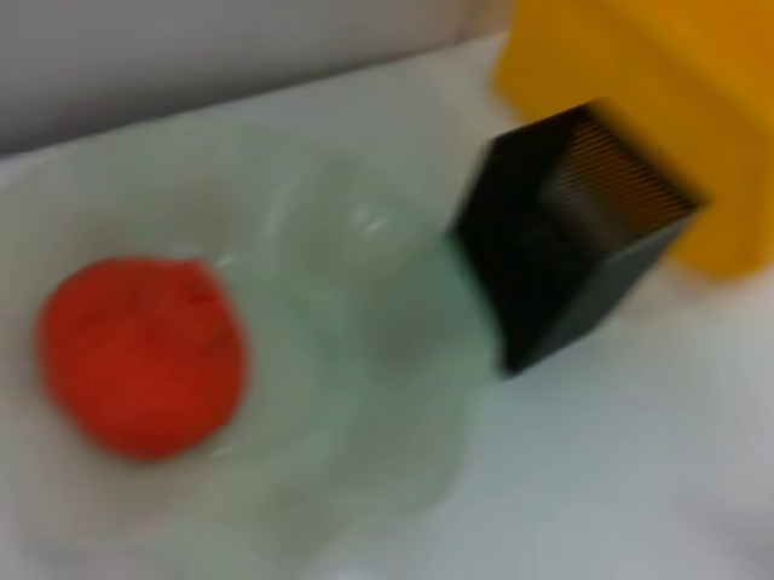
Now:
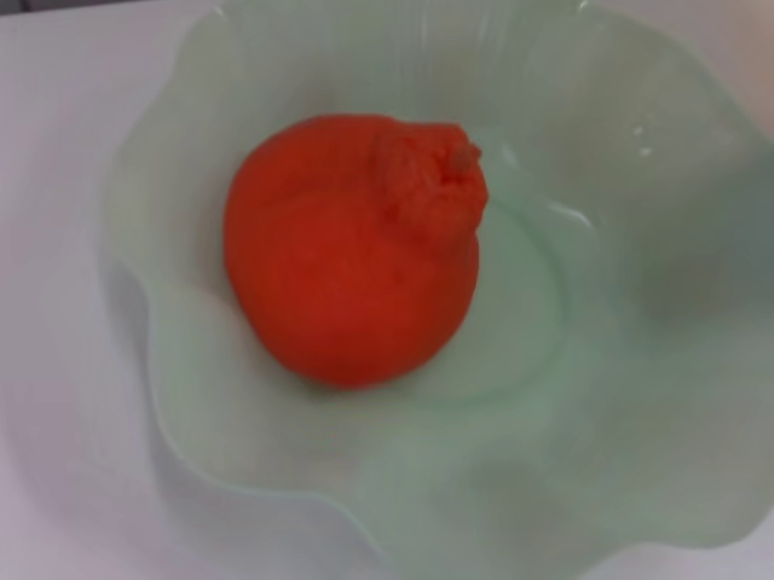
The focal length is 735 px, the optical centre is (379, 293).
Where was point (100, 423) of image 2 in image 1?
out of view
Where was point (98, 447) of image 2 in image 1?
out of view
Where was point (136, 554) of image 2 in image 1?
out of view
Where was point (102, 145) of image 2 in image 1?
out of view
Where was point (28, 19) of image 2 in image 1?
out of view
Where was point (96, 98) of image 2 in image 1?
out of view
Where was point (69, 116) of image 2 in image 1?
out of view
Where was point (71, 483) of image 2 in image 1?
out of view
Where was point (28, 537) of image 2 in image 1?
out of view
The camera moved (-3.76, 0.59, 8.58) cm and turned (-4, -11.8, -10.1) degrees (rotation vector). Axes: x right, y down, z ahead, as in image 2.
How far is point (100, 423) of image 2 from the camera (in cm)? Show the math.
In image 1: out of view, so can't triangulate
Estimated depth ≈ 22.9 cm
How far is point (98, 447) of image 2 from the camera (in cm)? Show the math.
In image 1: out of view, so can't triangulate
Estimated depth ≈ 22.5 cm
